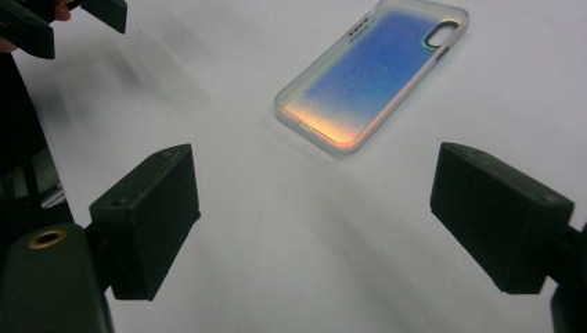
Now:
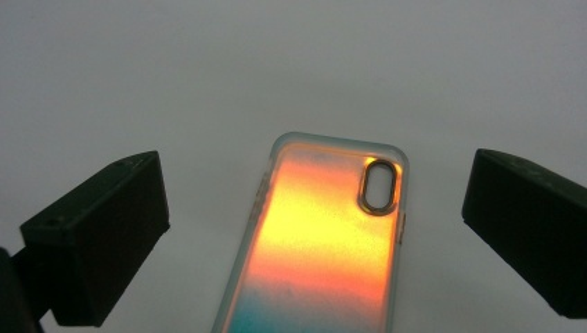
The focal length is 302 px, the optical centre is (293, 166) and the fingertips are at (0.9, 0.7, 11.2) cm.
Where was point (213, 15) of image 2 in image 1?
out of view
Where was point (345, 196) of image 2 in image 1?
[416, 37]
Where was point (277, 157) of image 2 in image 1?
[380, 7]
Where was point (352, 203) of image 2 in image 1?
[418, 41]
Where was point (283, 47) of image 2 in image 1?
out of view
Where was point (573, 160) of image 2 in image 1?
out of view
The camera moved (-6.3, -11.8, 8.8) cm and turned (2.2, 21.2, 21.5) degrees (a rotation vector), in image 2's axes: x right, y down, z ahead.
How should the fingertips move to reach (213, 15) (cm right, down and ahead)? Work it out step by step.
Match in image 1: out of view, so can't triangulate
Estimated depth ≈ 25.0 cm
Right of the camera = (x - centre x) × depth / focal length = (213 - 293) × 25.0 / 302 = -6.6 cm
Down from the camera = (y - centre y) × depth / focal length = (15 - 166) × 25.0 / 302 = -12.5 cm
Offset = (right, down, depth) - fingertips = (-6.6, -12.5, 25.0) - (0.9, 0.7, 11.2) = (-7.5, -13.2, 13.8) cm
Would closing now pinch that exact spot? no
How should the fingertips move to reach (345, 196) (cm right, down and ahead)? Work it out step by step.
Match in image 1: (416, 37)
Lens distortion: small
Without the rotation = (416, 37) rotated by (-2.2, -21.2, -21.5) degrees = (251, 42)
Shift in y = 42 - 196 = -154 px
Pixels from centre = 42 - 166 = -124 px
Depth = (focal length × move down - pixels from centre × move ahead) / shift = (302 × (-11.8) - (-124) × 8.8) / (-154) = (-3563.6 - (-1091.2)) / (-154) = -2472.4 / (-154) = 16.1 cm
Right of the camera = (x - centre x) × depth / focal length = (345 - 293) × 16.1 / 302 = 2.8 cm
Down from the camera = (y - centre y) × depth / focal length = (196 - 166) × 16.1 / 302 = 1.6 cm
Offset = (right, down, depth) - fingertips = (2.8, 1.6, 16.1) - (0.9, 0.7, 11.2) = (1.9, 0.9, 4.9) cm
Would closing now pinch that exact spot? no
